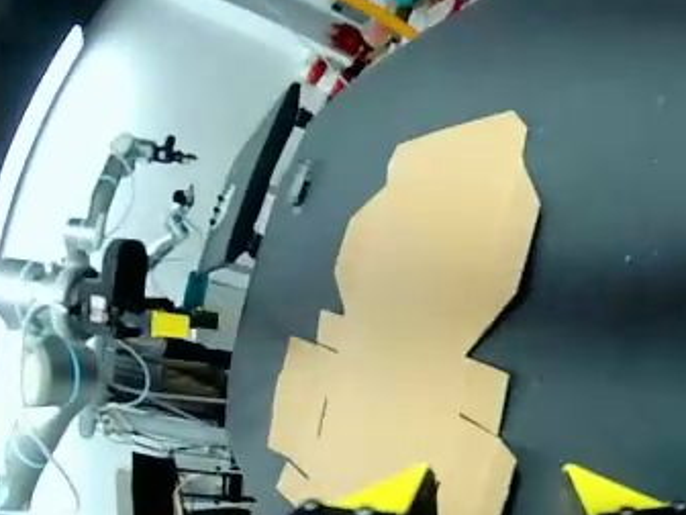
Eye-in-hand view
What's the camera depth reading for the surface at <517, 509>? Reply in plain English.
I'd estimate 0.189m.

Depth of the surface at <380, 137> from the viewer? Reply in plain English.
Somewhere near 0.524m.

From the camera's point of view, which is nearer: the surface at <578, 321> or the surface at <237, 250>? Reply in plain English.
It's the surface at <578, 321>.

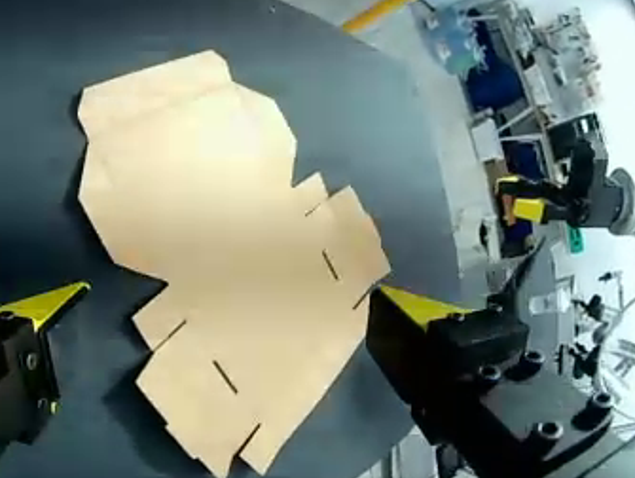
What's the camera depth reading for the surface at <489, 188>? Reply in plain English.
I'd estimate 3.953m.

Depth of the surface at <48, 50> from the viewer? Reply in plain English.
Somewhere near 0.246m.

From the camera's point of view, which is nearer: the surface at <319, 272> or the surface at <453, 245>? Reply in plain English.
It's the surface at <319, 272>.

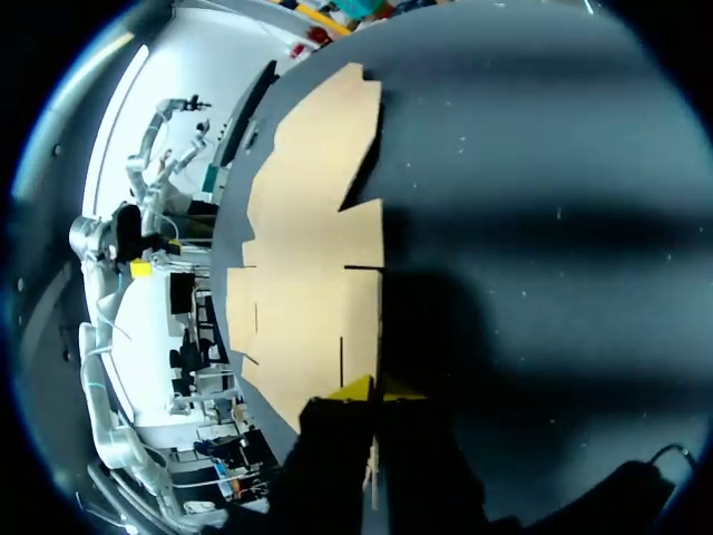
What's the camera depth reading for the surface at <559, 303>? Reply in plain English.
I'd estimate 0.078m.

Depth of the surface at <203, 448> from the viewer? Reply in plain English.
Somewhere near 1.971m.

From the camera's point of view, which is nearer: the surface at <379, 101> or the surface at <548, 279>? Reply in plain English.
It's the surface at <548, 279>.

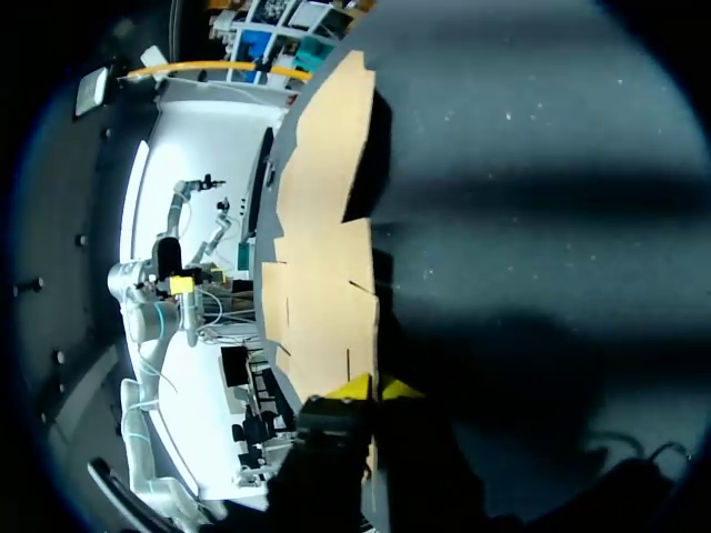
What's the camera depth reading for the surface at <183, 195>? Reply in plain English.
I'd estimate 1.056m.

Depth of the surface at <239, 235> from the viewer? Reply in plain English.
Somewhere near 2.576m.

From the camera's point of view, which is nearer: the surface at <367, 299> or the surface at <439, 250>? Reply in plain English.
It's the surface at <439, 250>.

